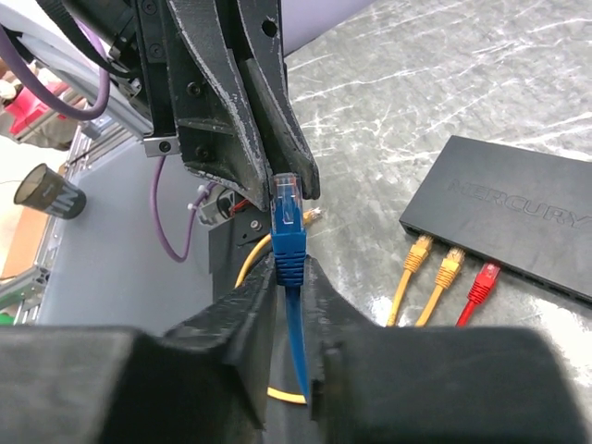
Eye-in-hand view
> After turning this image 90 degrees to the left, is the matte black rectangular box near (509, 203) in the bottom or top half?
top
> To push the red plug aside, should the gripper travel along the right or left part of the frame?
right
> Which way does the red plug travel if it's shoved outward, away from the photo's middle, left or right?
right
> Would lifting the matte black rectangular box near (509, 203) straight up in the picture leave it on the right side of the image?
yes
